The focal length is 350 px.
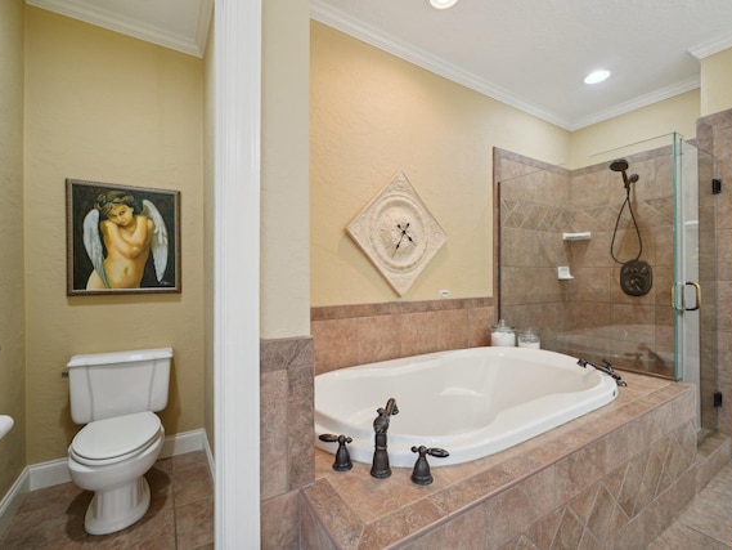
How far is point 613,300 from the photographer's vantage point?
278cm

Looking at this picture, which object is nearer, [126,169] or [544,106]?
[126,169]

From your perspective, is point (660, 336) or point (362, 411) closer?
point (362, 411)

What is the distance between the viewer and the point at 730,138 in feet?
7.29

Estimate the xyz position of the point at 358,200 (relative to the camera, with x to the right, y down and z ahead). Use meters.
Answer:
(-0.05, -0.47, 2.17)

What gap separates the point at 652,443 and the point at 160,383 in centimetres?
261

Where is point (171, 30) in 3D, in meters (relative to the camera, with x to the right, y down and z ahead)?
(-1.19, -1.50, 2.15)

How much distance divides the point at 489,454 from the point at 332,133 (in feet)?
5.99

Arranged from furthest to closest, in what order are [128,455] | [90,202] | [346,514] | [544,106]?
[544,106]
[90,202]
[128,455]
[346,514]

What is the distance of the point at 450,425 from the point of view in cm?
212

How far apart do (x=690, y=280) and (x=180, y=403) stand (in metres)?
3.34

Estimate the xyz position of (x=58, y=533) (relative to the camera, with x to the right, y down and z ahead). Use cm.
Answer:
(-139, 117, 158)

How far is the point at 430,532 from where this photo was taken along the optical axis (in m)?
0.91

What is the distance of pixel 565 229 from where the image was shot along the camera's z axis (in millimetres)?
2966

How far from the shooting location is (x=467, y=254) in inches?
106

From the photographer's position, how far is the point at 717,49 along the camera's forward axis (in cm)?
227

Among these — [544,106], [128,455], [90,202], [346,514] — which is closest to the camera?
[346,514]

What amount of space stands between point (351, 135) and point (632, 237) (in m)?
2.27

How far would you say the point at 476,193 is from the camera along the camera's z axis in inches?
108

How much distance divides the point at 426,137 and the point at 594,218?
1587mm

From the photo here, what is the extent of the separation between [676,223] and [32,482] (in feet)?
13.1

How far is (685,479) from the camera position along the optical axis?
1764 mm
